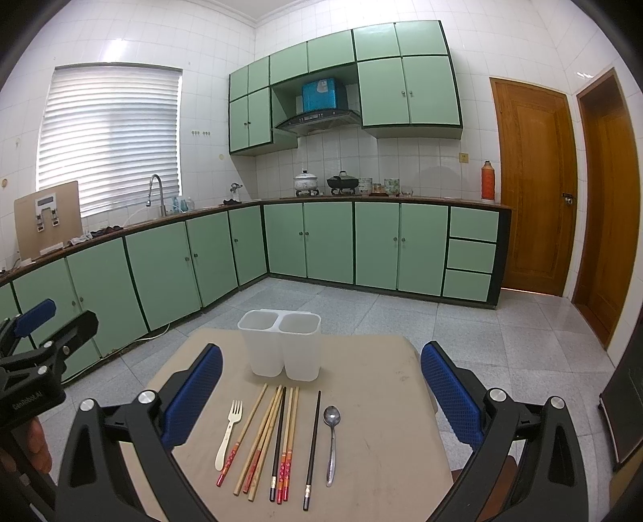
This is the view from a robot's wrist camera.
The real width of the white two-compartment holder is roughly 14.0 cm.
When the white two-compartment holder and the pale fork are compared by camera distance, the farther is the white two-compartment holder.
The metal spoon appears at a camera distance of 32.1 cm.
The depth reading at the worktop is 42.5 cm.
